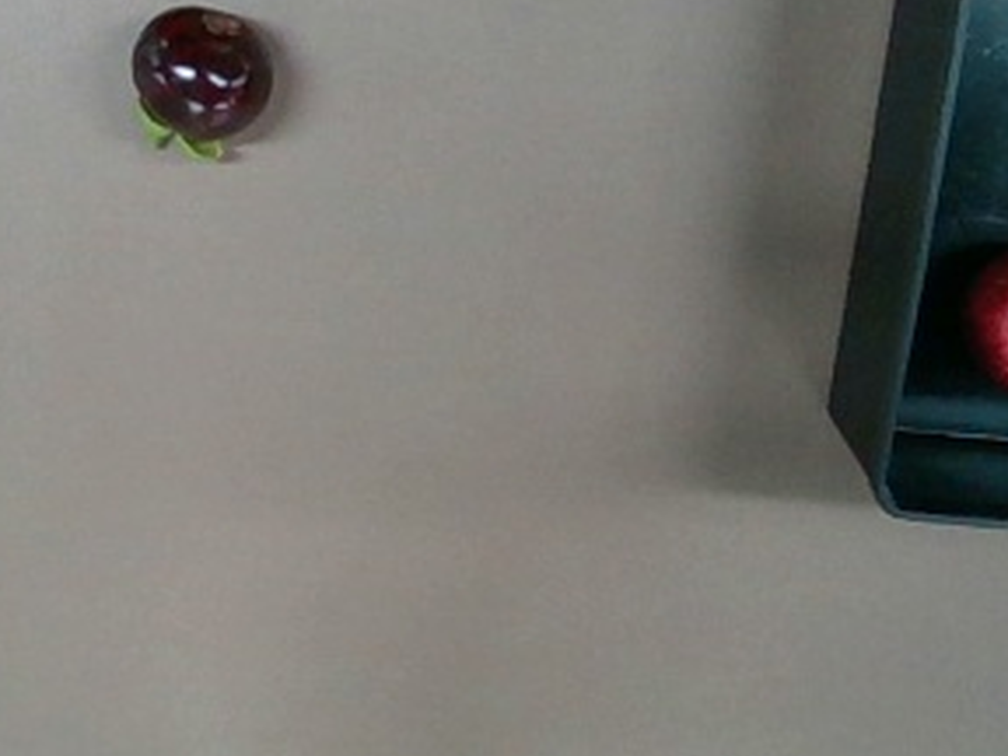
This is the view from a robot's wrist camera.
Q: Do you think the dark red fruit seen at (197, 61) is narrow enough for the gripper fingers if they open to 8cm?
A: Yep.
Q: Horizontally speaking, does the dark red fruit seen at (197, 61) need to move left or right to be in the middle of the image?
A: right
